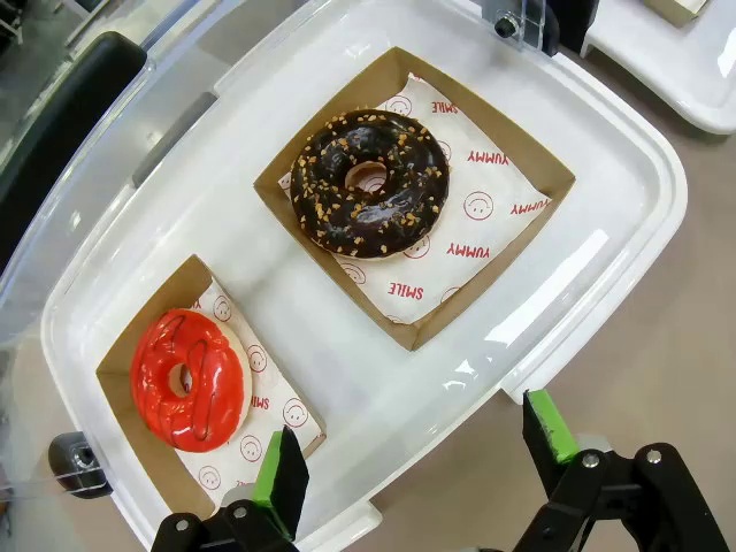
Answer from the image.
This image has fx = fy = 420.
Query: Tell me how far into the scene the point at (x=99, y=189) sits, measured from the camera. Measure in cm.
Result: 28.0 cm
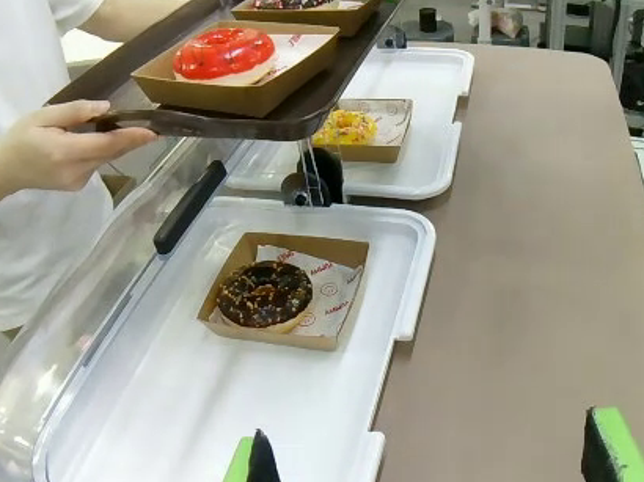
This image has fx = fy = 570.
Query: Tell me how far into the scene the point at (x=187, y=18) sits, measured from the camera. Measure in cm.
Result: 66.9 cm
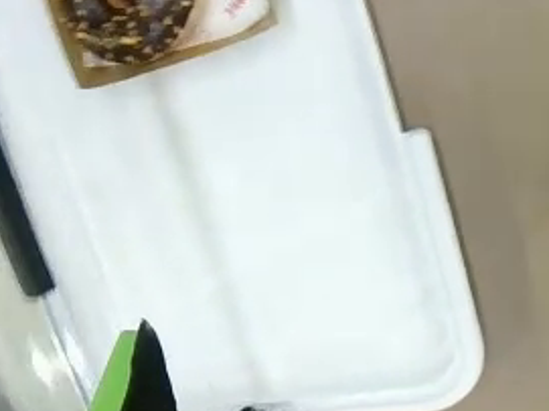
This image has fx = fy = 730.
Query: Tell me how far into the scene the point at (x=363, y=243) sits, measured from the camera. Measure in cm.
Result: 44.8 cm
